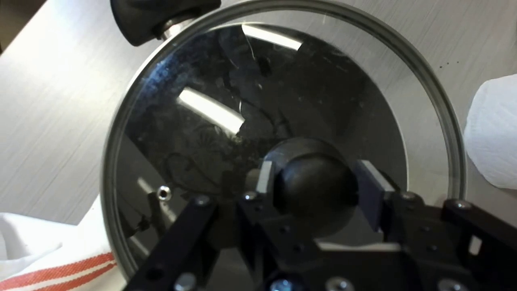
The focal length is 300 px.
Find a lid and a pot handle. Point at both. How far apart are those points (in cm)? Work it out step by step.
Lid: pixel (280, 71), depth ≈ 20.6 cm
Pot handle: pixel (144, 16), depth ≈ 21.6 cm
Offset in the image plane ≈ 10.7 cm
Depth offset = 21.6 - 20.6 = 1.0 cm
Straight-line distance = √(offset in the image plane² + depth offset²) = √(10.7² + 1.0²) = 10.7 cm
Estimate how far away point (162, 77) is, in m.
0.200
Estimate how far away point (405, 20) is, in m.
0.388
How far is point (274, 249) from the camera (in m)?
0.085
